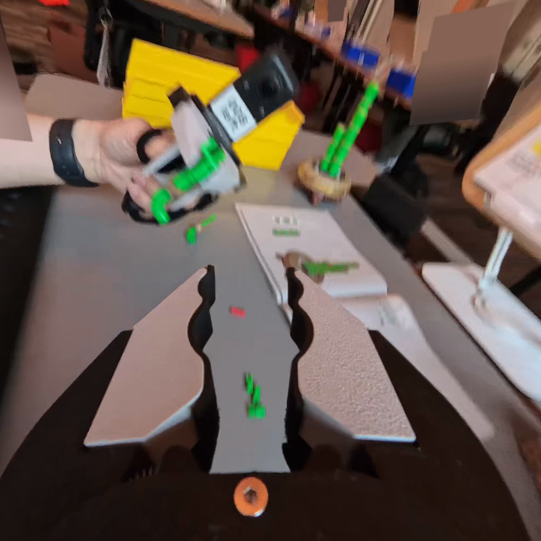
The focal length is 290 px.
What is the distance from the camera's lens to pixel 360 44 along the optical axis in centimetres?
264.2

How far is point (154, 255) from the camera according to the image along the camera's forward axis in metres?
0.328

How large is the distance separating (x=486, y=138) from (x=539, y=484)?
2.917 m

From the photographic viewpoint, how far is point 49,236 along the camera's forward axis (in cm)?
29.9

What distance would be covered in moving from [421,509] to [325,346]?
4.4 cm

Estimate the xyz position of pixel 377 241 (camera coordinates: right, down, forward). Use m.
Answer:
(0.182, -0.046, 0.518)

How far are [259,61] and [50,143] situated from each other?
0.687ft

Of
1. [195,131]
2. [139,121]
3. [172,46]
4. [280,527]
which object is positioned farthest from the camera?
[172,46]

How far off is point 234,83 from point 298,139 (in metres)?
0.526

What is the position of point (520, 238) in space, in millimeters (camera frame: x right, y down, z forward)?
(294, -36, 365)

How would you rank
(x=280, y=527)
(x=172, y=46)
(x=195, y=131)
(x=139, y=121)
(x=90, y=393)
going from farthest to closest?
(x=172, y=46), (x=139, y=121), (x=195, y=131), (x=90, y=393), (x=280, y=527)

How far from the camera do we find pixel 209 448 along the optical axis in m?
0.203

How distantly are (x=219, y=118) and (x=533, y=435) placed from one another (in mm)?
466

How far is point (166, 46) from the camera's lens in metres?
1.523

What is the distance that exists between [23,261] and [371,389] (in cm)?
30.9

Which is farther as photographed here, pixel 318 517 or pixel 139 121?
pixel 139 121

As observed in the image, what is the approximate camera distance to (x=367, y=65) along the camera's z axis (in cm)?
271.3

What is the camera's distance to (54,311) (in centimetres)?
24.1

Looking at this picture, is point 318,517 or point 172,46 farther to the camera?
point 172,46

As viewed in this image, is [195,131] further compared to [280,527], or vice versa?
[195,131]

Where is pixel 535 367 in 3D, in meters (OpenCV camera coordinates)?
(0.347, 0.130, 0.394)

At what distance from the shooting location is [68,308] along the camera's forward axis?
0.247 m

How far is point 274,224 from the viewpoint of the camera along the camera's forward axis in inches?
17.84
